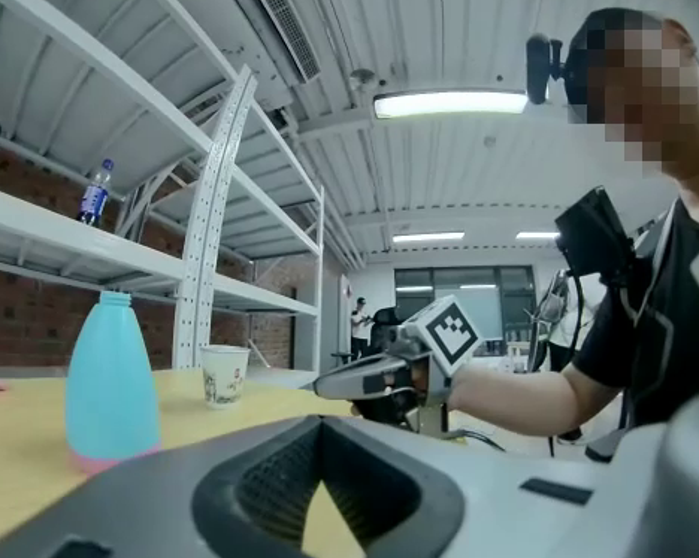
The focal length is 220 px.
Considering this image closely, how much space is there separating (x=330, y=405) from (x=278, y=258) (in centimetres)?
143.3

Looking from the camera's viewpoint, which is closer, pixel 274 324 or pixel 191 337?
pixel 191 337

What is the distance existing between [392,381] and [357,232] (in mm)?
4295

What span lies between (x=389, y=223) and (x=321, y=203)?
227.4cm

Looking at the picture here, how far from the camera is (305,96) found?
5.610 feet

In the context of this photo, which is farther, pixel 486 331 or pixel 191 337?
pixel 486 331

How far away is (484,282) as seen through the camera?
4.828 m

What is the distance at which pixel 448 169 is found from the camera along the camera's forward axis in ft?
8.689

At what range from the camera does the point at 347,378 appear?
0.677ft

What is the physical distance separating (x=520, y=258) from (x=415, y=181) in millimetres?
3622

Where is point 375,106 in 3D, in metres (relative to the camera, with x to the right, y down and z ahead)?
(0.213, -1.274, 1.478)

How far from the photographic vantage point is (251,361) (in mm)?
1526

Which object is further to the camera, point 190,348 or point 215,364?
point 190,348

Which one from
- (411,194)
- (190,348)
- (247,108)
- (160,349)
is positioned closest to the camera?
(190,348)

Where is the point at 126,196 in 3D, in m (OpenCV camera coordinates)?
(-0.959, -0.399, 0.699)

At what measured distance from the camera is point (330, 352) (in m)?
2.184

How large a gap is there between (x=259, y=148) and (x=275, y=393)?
1.233m

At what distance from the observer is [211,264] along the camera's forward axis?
0.596 m

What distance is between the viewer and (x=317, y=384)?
0.670ft

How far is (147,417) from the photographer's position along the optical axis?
0.120m

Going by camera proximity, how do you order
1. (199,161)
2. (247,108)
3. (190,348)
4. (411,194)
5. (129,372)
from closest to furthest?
1. (129,372)
2. (190,348)
3. (247,108)
4. (199,161)
5. (411,194)

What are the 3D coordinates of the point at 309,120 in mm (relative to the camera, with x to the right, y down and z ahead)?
(-349, -1552, 1955)

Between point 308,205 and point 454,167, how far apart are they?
1.905 metres
